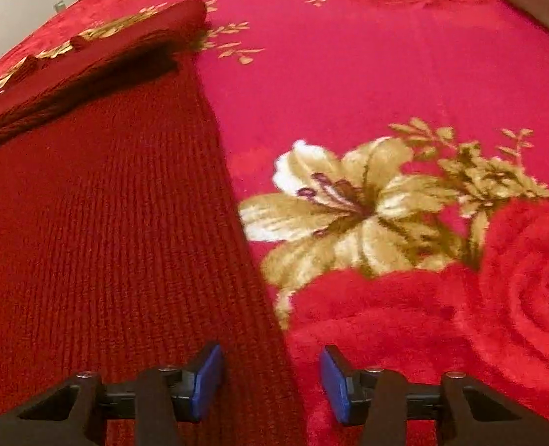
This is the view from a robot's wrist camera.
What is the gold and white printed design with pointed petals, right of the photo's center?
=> A flower
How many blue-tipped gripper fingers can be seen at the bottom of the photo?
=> There are two blue-tipped gripper fingers.
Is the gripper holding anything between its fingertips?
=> No, there is nothing gripped between its fingertips.
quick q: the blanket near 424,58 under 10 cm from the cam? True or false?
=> false
